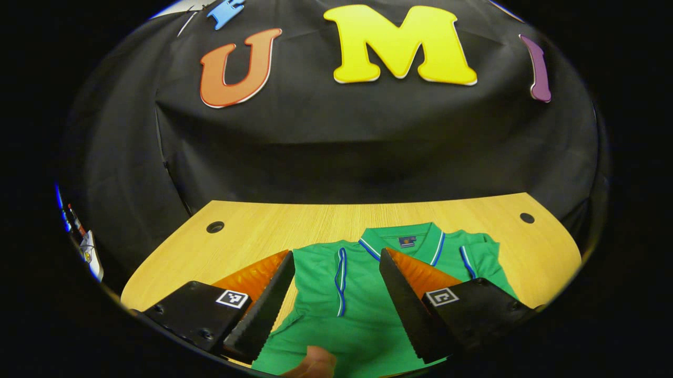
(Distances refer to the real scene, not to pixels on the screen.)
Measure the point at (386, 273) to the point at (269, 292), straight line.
Straight line: 0.094 metres.

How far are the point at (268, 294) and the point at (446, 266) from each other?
Estimated: 0.307 metres.

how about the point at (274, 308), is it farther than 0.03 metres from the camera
yes

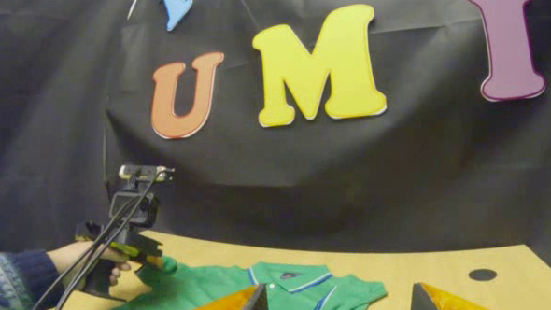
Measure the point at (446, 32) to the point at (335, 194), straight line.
Straight line: 0.496 metres.

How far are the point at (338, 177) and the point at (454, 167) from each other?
Estimated: 0.266 metres.

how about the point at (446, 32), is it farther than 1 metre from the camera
no

